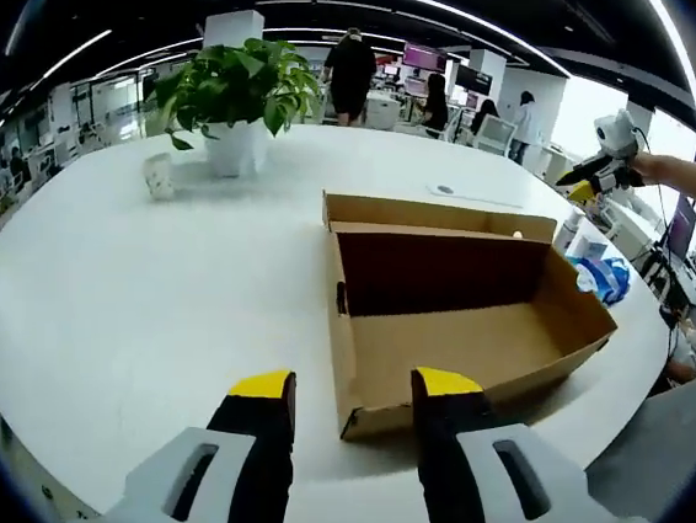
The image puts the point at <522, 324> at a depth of 10.8 inches.
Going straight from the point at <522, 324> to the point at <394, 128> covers 121.4 inches.
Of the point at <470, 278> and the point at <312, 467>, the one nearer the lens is the point at <312, 467>.
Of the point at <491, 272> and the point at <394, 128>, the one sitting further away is the point at <394, 128>.
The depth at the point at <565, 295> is 9.5 inches.
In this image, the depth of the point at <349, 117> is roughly 100.6 inches.
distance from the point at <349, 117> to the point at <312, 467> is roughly 116.7 inches
